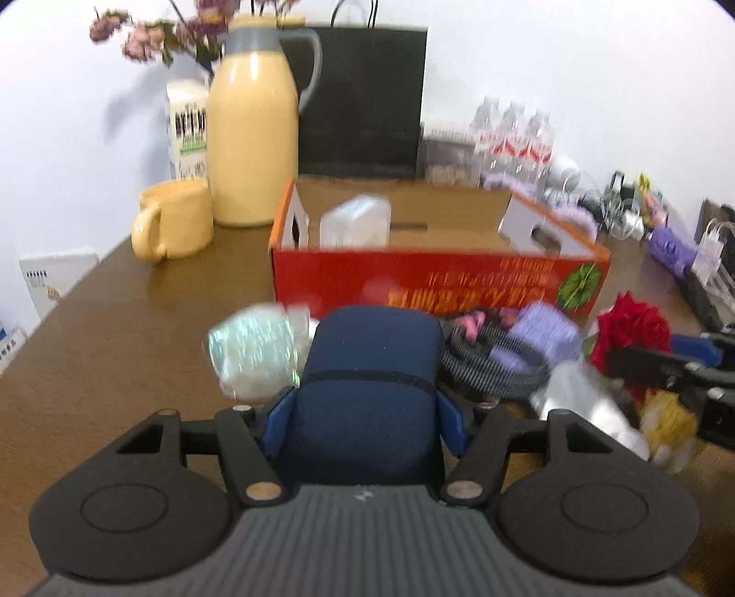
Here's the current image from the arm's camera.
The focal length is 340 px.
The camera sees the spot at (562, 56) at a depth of 523 mm.
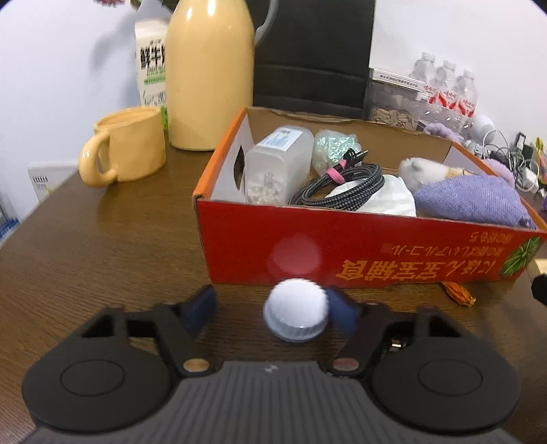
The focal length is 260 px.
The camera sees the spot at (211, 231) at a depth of 142 mm.
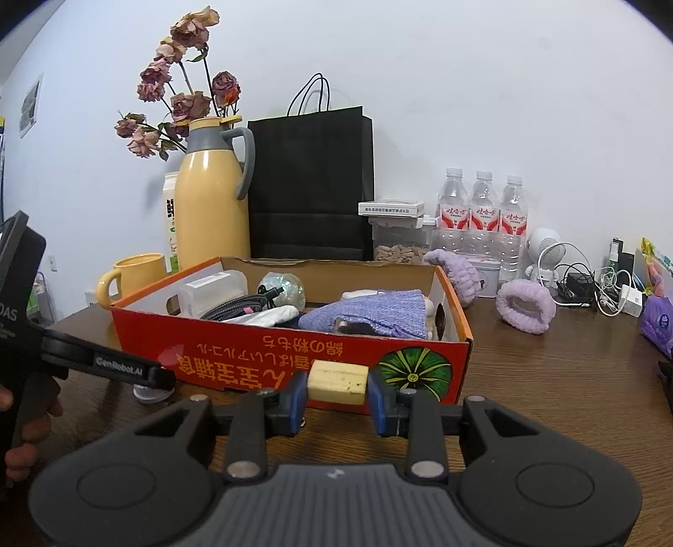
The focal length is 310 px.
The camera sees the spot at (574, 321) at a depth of 398 mm.
